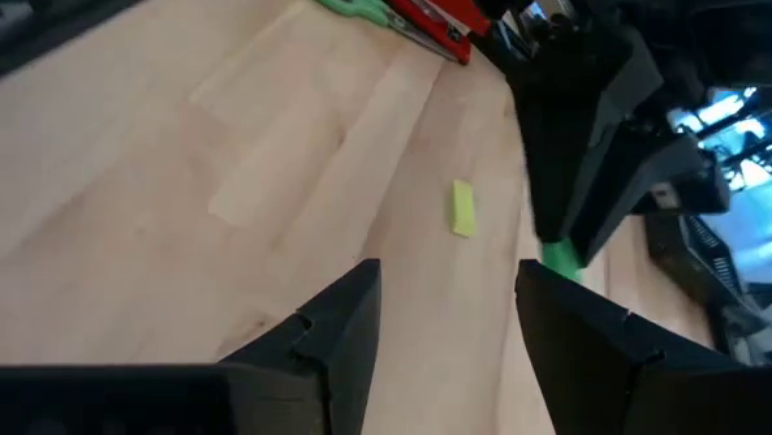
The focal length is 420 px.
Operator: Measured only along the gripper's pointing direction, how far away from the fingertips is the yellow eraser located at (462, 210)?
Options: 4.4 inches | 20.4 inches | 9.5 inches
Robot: 9.5 inches
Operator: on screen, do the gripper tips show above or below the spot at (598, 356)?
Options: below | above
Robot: above
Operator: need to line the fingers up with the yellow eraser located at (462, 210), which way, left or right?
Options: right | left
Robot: right
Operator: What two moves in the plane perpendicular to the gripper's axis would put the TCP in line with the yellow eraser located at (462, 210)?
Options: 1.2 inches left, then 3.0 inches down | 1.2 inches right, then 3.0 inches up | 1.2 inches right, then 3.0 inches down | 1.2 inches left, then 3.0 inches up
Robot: 1.2 inches right, then 3.0 inches down
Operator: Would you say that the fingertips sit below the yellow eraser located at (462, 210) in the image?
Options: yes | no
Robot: yes
